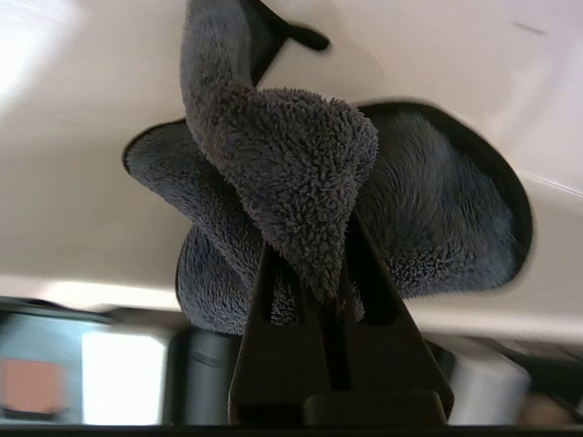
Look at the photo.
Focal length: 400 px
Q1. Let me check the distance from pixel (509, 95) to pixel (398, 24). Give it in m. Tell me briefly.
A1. 0.094 m or so.

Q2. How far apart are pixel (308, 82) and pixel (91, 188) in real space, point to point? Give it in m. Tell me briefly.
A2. My estimate is 0.158 m.

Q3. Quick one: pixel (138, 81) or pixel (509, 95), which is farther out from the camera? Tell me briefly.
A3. Pixel (509, 95), it's more distant.

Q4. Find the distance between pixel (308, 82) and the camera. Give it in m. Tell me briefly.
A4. About 0.266 m from the camera.

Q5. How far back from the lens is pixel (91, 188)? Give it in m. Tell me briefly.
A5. About 0.246 m.

